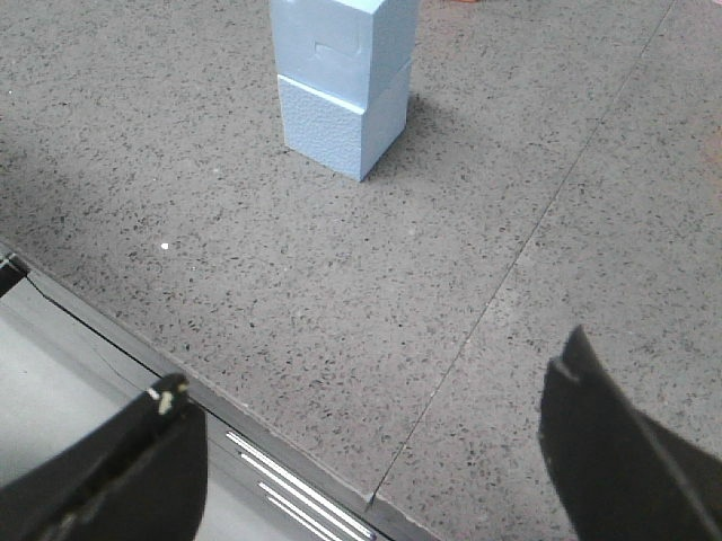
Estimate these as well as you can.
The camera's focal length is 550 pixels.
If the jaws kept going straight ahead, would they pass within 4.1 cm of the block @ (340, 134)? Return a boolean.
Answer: true
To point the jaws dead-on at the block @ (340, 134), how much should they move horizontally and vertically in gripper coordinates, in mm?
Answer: Left 15 mm, up 23 mm.
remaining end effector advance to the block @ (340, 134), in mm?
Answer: 241 mm.
